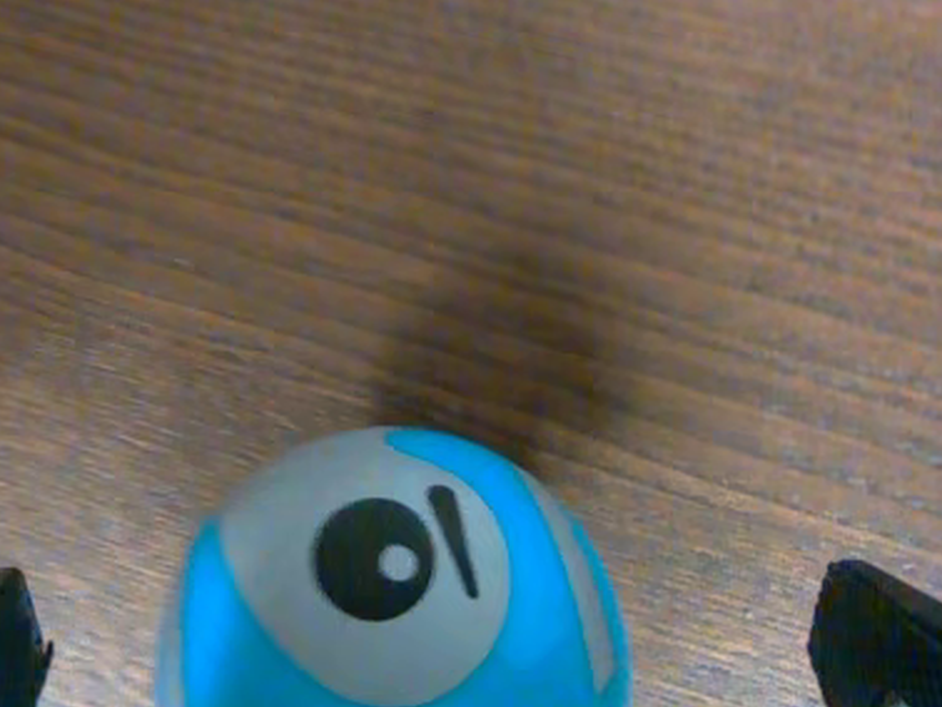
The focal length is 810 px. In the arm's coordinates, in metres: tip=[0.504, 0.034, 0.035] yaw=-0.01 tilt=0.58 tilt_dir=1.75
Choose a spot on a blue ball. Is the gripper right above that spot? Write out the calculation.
Blue ball: pixel (392, 621)
Where the gripper would land: (428, 609)
Gap right in the image ~ -0.003 m
Gap up in the image ~ 0.000 m
Image right, in the arm's axes = (cos(yaw), sin(yaw)) = (cos(-0.01), sin(-0.01)) = (1.000, -0.010)
Image up, in the arm's axes = (-sin(yaw), cos(yaw)) = (0.010, 1.000)
Move = gap right * image right + gap up * image up = -0.003 * (1.000, -0.010) + 0.000 * (0.010, 1.000) = (-0.003, 0.000) m
Goal = tip + move = (0.504, 0.034) + (-0.003, 0.000) = (0.501, 0.034) m
Distance to move = sqrt((-0.003)**2 + 0.000**2) = 0.003 m
Lined up (within 0.02 m)? 0.003 < 0.02, so yes
